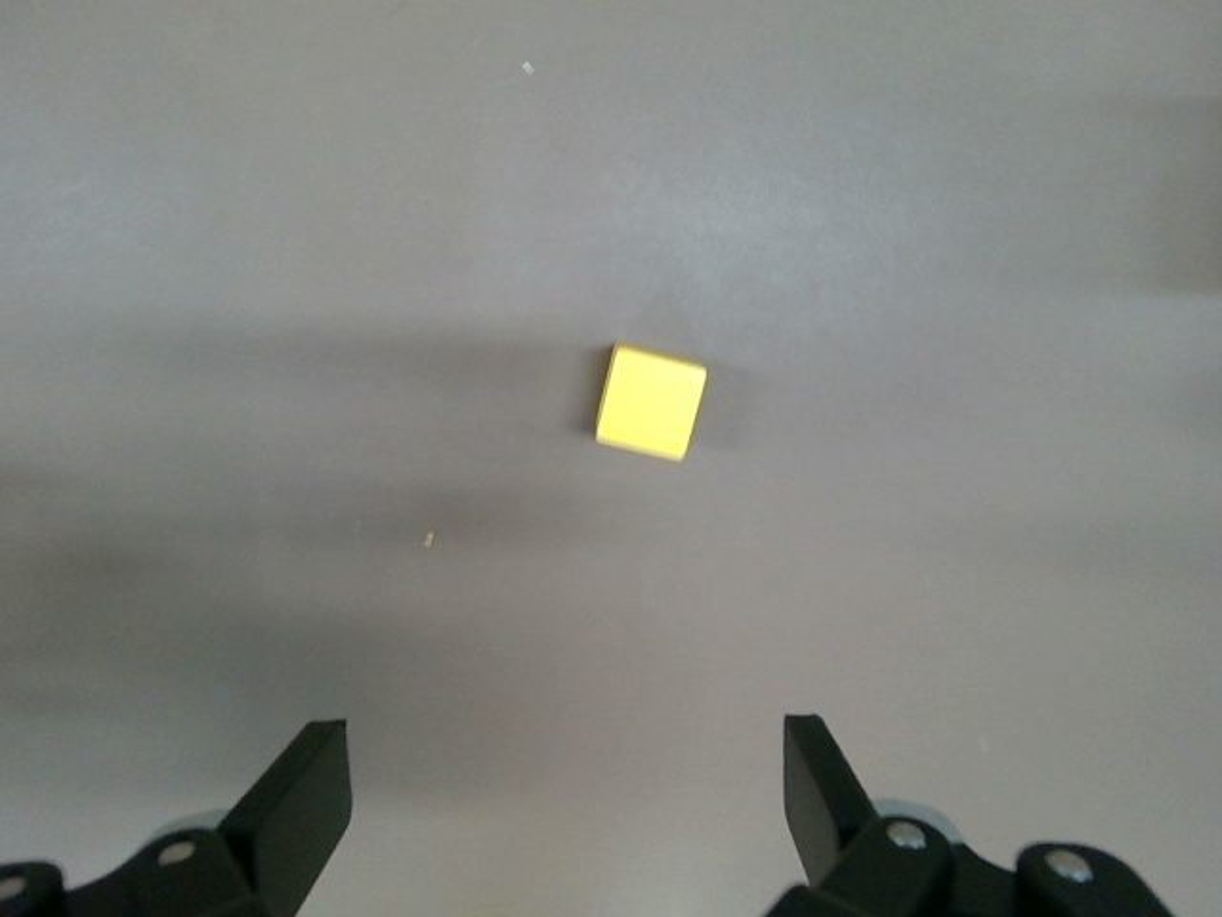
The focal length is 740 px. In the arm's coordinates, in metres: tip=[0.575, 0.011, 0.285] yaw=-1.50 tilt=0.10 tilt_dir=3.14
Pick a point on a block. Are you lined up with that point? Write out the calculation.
Block: at (650, 402)
Spot straight below the gripper: (596, 461)
Error right in the image ≈ 0.030 m
Error up in the image ≈ 0.040 m
Image right, in the arm's axes = (cos(yaw), sin(yaw)) = (cos(-1.50), sin(-1.50)) = (0.071, -0.997)
Image up, in the arm's axes = (-sin(yaw), cos(yaw)) = (0.997, 0.071)
Move = error right × image right + error up × image up = 0.030 × (0.071, -0.997) + 0.040 × (0.997, 0.071) = (0.042, -0.027) m
Target = tip + move = (0.575, 0.011) + (0.042, -0.027) = (0.617, -0.016) m
Length of the move = √(0.042² + (-0.027)²) = 0.050 m
Lined up (within 0.02 m)? 0.050 ≥ 0.02, so no
